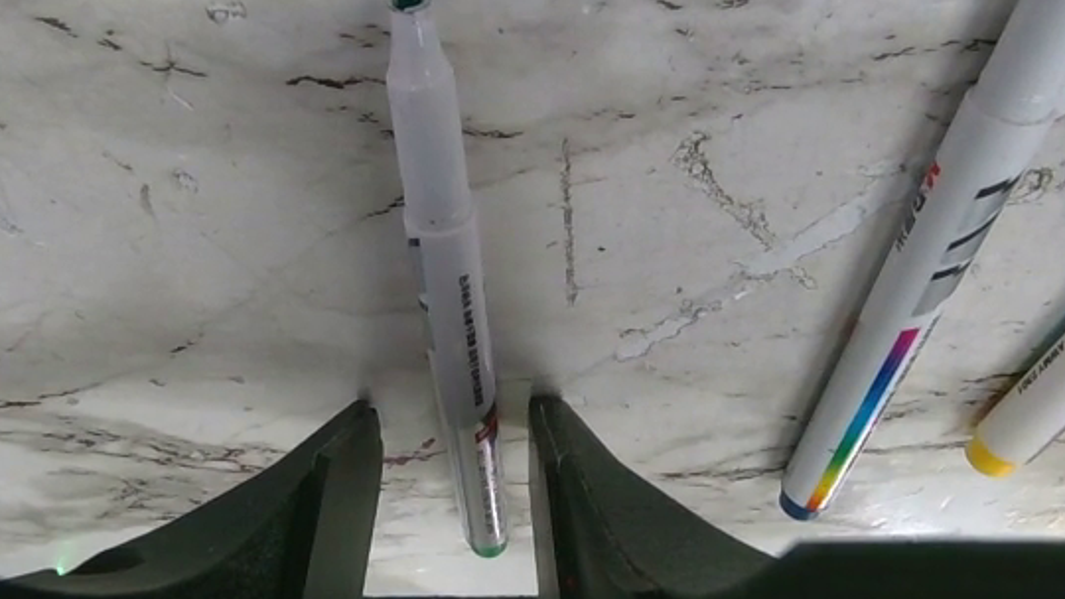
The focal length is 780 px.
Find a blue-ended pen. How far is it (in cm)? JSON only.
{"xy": [957, 229], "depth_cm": 10.1}
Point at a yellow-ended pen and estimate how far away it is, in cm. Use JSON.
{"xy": [1040, 402], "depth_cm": 13.4}
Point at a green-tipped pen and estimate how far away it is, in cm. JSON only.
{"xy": [438, 249], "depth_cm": 10.7}
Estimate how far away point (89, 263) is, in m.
0.118
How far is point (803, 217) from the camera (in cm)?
11.2
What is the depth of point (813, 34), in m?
0.091
